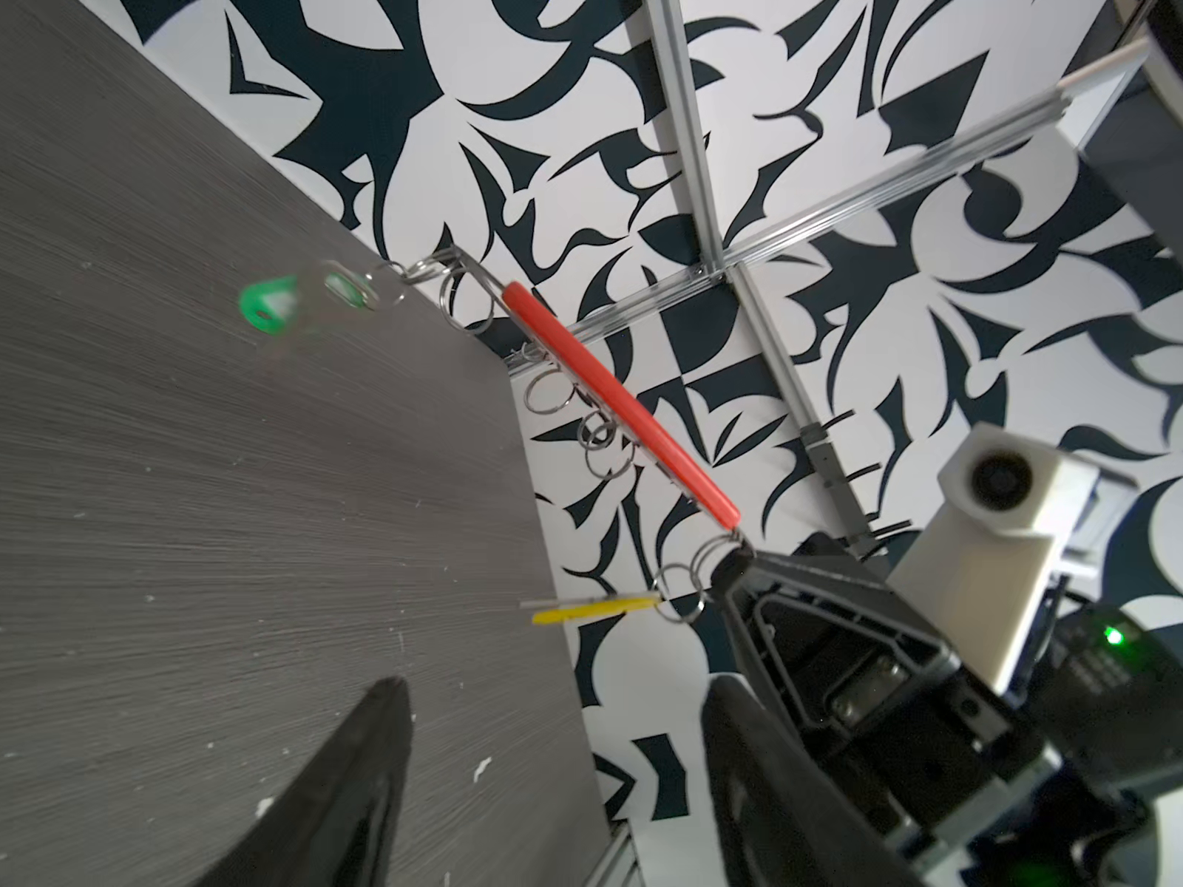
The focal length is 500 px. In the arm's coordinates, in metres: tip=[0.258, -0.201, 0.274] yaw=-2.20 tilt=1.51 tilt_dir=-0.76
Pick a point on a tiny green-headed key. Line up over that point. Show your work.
Tiny green-headed key: pixel (270, 304)
Where the gripper would land: left of the image
Gap right in the image ≈ -0.048 m, ignoring height (the point only appears right of the landing spot because of the viewpoint)
Gap up in the image ≈ 0.366 m
Image right, in the arm's axes = (cos(yaw), sin(yaw)) = (cos(-2.20), sin(-2.20)) = (-0.589, -0.808)
Image up, in the arm's axes = (-sin(yaw), cos(yaw)) = (0.808, -0.589)
Move = gap right * image right + gap up * image up = -0.048 * (-0.589, -0.808) + 0.366 * (0.808, -0.589) = (0.324, -0.177) m
Target = tip + move = (0.258, -0.201) + (0.324, -0.177) = (0.582, -0.378) m
Length of the move = sqrt(0.324^2 + (-0.177)^2) = 0.369 m
Lined up to begin with (within 0.02 m)? 0.369 >= 0.02, so no
